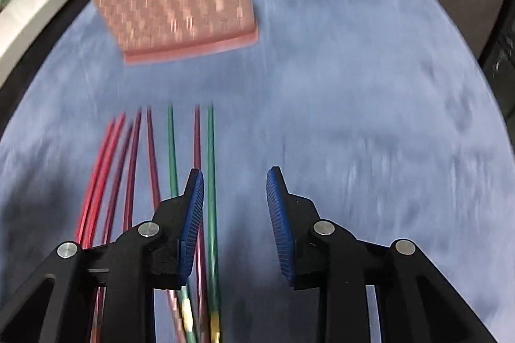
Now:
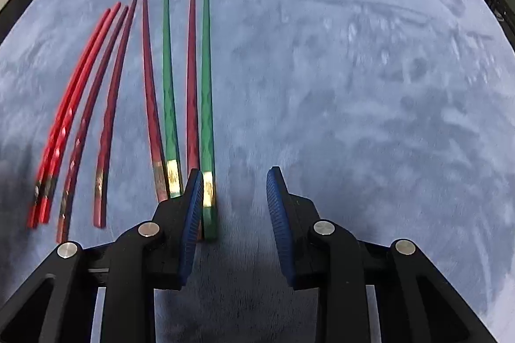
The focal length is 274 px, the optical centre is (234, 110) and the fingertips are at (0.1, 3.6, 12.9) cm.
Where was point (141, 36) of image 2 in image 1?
[148, 165]
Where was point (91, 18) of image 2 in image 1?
[97, 127]
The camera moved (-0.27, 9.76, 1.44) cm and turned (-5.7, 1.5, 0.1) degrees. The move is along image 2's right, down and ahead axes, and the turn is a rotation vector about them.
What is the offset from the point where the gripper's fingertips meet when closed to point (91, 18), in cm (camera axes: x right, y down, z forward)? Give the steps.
In image 1: (97, 127)
Lens distortion: too large to triangulate
Estimated depth ≈ 27.9 cm
Right of the camera ≈ -16.8 cm
Down from the camera ≈ -10.9 cm
From the fingertips = (right, down, depth) - fingertips = (-16.8, -10.9, 27.9) - (0.1, 3.6, 12.9) = (-16.9, -14.5, 15.0) cm
Between the fingers? no
